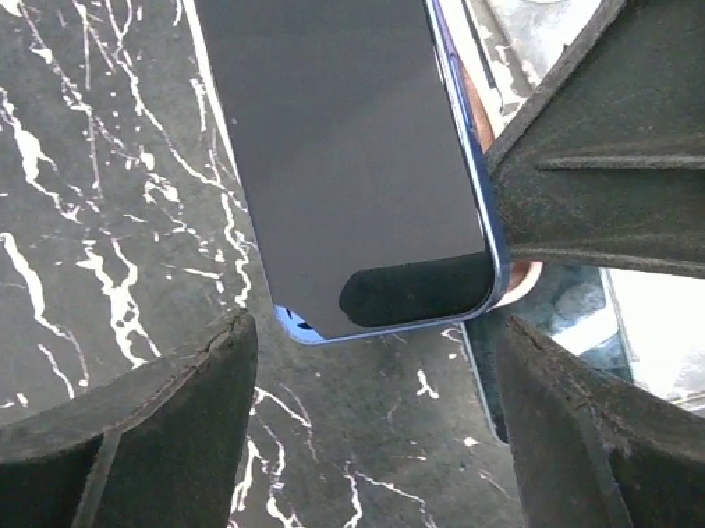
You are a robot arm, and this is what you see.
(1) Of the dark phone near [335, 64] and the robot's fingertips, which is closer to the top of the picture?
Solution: The dark phone near [335, 64]
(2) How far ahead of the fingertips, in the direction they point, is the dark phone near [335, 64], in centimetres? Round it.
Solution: Approx. 4 centimetres
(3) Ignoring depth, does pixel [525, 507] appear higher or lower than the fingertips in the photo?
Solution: Lower
